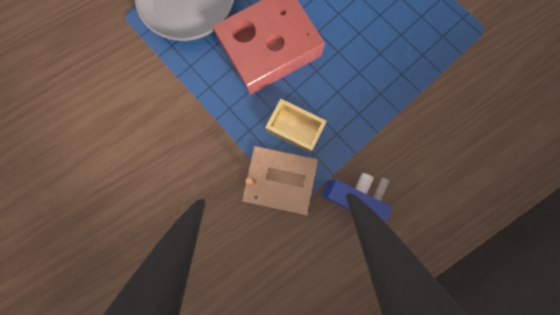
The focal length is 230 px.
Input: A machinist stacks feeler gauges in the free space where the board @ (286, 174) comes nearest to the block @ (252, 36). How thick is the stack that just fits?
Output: 8.5 cm.
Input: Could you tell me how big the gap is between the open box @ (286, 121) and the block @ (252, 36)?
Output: 4.0 cm.
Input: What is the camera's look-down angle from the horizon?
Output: 83°.
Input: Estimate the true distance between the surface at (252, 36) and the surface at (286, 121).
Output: 14.9 cm.
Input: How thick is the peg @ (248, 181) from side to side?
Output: 0.8 cm.
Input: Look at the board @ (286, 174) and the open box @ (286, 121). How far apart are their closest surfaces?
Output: 0.8 cm.
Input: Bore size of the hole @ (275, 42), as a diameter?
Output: 2.8 cm.
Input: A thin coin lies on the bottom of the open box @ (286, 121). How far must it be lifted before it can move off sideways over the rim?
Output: 2.4 cm.
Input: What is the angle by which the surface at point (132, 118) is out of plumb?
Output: 90°.
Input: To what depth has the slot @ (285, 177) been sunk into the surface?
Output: 0.9 cm.
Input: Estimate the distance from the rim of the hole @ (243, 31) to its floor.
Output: 2.5 cm.
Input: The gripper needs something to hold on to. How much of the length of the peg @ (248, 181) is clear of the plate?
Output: 5.3 cm.
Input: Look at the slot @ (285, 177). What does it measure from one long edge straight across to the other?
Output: 1.8 cm.
